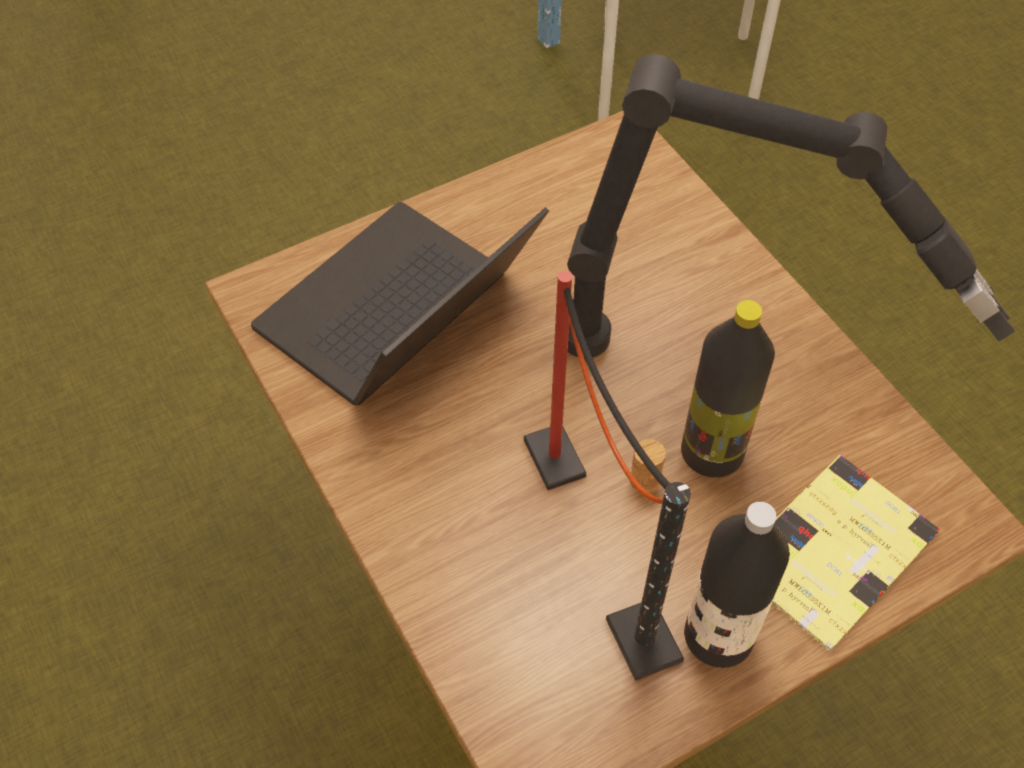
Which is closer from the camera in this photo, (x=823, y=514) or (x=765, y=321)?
(x=823, y=514)

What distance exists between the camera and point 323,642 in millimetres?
2350

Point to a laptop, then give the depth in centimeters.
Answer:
(382,299), 179.9 centimeters

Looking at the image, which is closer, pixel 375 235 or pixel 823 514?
pixel 823 514

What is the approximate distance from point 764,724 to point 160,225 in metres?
1.846

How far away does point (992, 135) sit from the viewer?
10.391 feet

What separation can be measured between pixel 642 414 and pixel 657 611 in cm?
37.1

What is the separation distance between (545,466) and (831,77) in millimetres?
2093

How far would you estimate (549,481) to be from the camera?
1617 mm

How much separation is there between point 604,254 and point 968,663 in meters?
1.283

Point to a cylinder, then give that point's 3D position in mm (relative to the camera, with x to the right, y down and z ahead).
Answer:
(641, 470), at (170, 114, 1579)

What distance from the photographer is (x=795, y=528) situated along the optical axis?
158.3 cm

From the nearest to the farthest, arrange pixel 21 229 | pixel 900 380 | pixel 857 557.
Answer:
pixel 857 557, pixel 900 380, pixel 21 229

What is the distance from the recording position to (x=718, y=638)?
4.644 feet

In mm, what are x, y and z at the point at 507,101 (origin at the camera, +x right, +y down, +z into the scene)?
(-12, -763, 3240)

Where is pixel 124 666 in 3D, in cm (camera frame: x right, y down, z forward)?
(-75.0, 54.6, 232.2)

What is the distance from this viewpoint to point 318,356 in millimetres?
1740

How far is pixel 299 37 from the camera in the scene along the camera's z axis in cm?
339.1

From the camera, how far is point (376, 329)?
176.7 cm
